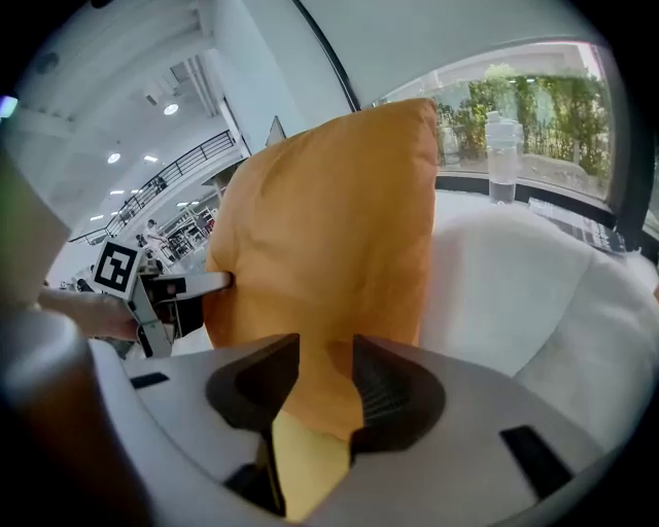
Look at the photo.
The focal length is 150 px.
Prompt: I need to know: is point (x=349, y=242) over 6.8 cm from the camera? (Y/N)
Response: Y.

Prompt: If I'm looking through this camera, how far away is point (x=248, y=291) (centimeters)? Tell me briefly.
Response: The camera is 19.1 cm from point (x=248, y=291).

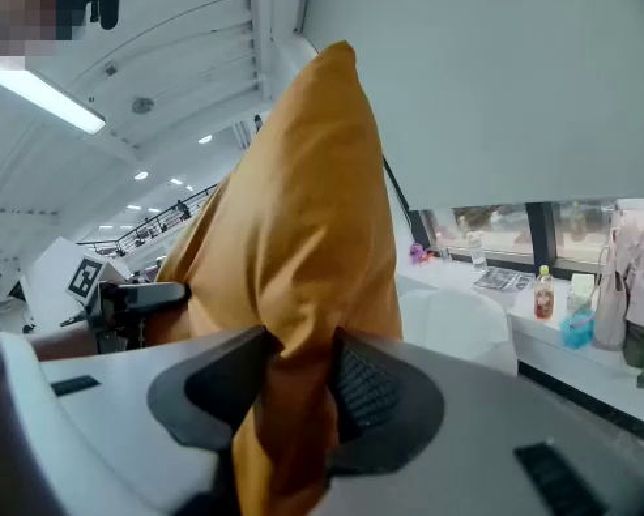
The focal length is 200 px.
Prompt: I need to know: is point (x=148, y=136) over 400 cm from the camera? (Y/N)
Response: N.

Prompt: If I'm looking through this camera, how far away is point (x=129, y=177) (centimeters)? Tell me briefly.
Response: The camera is 178.7 cm from point (x=129, y=177).

